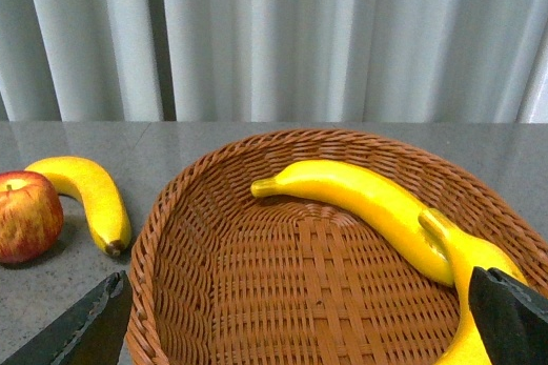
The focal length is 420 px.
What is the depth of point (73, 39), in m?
0.582
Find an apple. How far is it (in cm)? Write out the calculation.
Location: (14, 215)
Edges: (0, 174), (29, 259)
Apparent size = √((29 − 0)² + (259 − 174)²) = 90 px
True size ≈ 7.2 cm
Depth = focal length × true size ÷ apparent size = 420 × 7.2 ÷ 90 = 33.6 cm
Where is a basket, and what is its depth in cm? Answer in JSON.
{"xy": [280, 317], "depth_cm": 27.5}
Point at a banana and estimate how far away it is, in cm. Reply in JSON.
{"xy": [79, 178], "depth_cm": 39.4}
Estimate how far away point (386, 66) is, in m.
0.617
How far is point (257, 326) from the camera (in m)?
0.268
